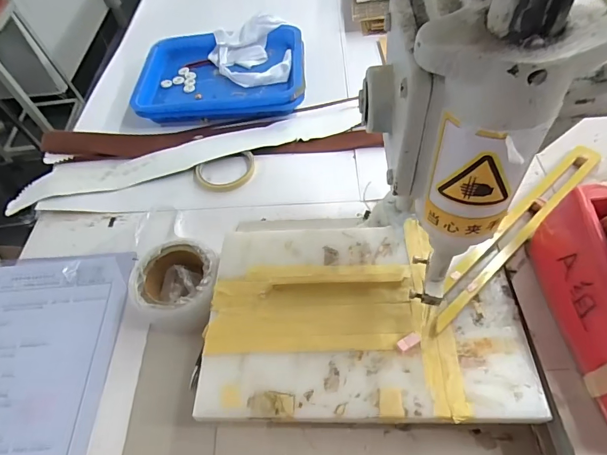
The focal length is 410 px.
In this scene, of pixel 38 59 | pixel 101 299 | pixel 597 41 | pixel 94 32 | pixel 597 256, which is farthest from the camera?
pixel 94 32

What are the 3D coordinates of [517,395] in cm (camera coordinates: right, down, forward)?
(18.0, 14.1, 34.3)

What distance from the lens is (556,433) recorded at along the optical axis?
13.32 inches

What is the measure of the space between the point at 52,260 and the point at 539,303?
0.578m

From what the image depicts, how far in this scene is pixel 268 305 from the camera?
41.1 centimetres

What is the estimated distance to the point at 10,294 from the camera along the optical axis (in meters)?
0.507

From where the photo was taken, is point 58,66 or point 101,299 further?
point 58,66

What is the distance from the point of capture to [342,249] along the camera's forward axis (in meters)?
0.443

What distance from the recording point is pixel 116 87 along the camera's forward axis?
725mm

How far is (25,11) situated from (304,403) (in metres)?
1.721

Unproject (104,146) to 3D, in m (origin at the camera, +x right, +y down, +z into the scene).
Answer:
(-0.315, -0.128, 0.645)

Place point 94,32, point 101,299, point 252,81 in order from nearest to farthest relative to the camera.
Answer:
1. point 101,299
2. point 252,81
3. point 94,32

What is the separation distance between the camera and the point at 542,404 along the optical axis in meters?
0.338

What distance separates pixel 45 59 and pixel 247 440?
1.744 metres

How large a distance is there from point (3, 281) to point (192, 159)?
0.292 meters

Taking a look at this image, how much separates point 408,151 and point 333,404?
22.9cm

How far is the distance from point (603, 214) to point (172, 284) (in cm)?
43.4

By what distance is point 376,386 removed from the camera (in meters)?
0.356

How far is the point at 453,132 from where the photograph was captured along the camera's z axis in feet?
0.701

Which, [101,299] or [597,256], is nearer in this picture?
[597,256]

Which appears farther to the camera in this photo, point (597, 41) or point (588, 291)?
point (588, 291)

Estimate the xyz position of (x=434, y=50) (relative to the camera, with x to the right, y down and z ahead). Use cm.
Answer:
(5.9, -7.9, 18.3)

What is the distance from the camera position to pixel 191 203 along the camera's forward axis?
574 mm
